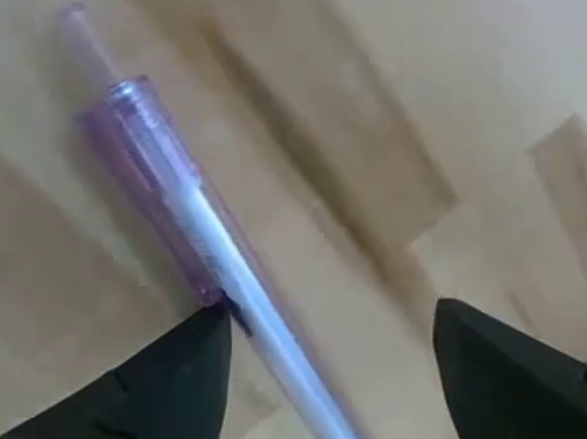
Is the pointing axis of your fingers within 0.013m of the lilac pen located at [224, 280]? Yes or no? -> no
